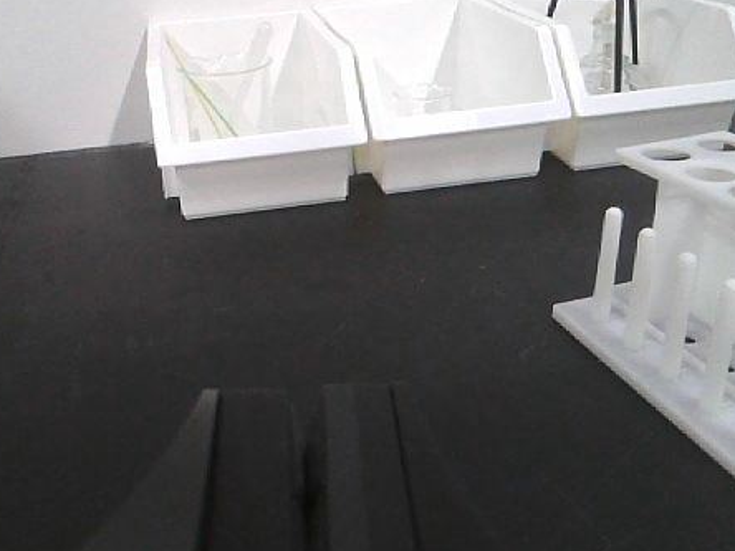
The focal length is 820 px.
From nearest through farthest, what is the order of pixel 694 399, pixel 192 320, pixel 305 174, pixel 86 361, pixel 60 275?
pixel 694 399
pixel 86 361
pixel 192 320
pixel 60 275
pixel 305 174

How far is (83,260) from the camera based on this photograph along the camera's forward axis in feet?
1.881

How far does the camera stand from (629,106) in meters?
0.655

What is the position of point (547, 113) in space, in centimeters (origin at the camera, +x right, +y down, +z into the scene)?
(13.8, -12.5, 64.1)

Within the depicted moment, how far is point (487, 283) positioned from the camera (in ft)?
1.739

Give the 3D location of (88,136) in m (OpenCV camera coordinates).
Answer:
(-0.277, -0.138, 0.791)

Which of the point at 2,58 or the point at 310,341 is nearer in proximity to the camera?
the point at 310,341

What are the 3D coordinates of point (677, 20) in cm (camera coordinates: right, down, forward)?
(27.3, -22.6, 74.5)

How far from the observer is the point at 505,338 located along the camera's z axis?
1.555ft

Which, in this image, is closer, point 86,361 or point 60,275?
point 86,361

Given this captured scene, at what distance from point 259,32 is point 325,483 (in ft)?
2.415

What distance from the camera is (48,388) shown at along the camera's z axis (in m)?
0.438

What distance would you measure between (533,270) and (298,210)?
7.57 inches

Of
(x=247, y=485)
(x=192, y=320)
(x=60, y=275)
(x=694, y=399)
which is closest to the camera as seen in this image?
(x=247, y=485)

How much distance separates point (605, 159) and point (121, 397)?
451 mm

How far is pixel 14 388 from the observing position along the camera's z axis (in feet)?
1.437

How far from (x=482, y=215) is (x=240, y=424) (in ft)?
1.744

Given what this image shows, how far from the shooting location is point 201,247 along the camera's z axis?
1.928ft

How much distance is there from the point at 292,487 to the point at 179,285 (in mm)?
461

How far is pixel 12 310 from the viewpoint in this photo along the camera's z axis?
512mm

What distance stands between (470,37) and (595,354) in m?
0.434

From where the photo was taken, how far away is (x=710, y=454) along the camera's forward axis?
0.384 metres

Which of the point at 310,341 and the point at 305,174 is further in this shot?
the point at 305,174
